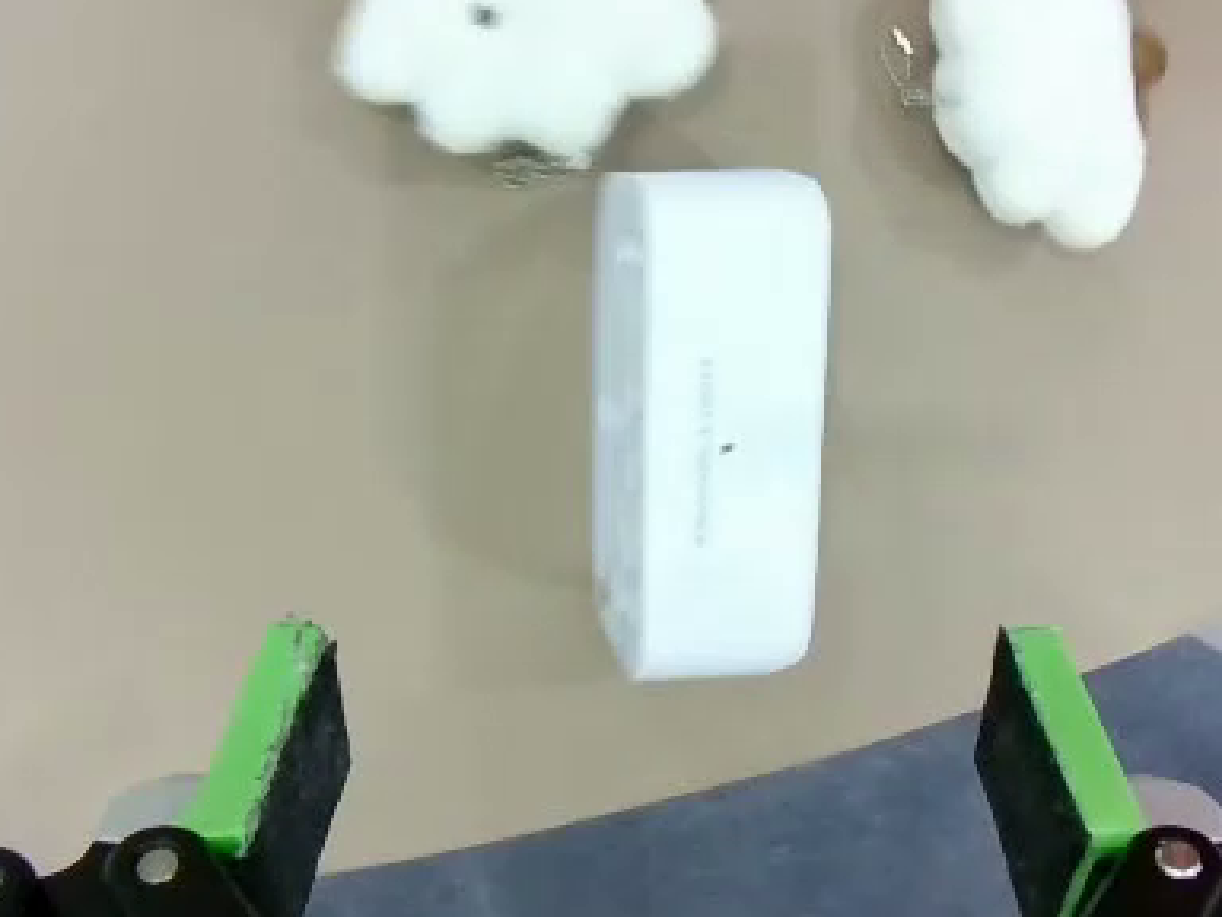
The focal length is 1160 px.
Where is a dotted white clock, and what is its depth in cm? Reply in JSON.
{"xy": [711, 415], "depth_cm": 28.2}
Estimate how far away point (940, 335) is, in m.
0.375
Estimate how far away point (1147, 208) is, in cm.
38.9
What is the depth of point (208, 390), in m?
0.321
